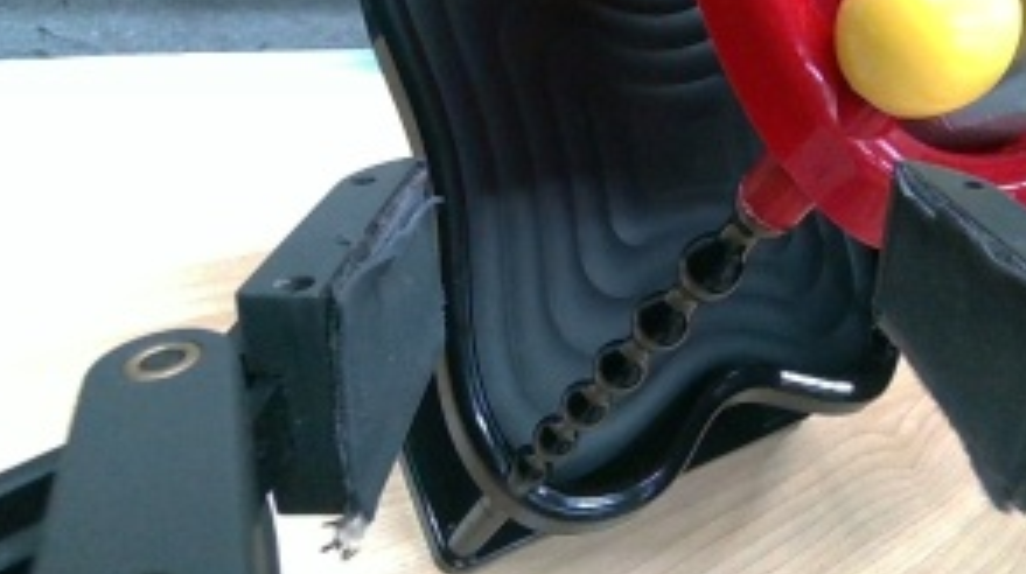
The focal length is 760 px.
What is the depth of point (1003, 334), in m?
0.08
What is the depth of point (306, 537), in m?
0.35
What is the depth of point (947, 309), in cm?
9.0
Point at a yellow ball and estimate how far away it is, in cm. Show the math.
Location: (929, 5)
Endpoints: (838, 28), (1020, 28)
Span in the image = 1020 - 838 = 182 px
True span ≈ 3.0 cm
Depth = focal length × true span / span in the image = 760 × 3.0 / 182 = 12.5 cm
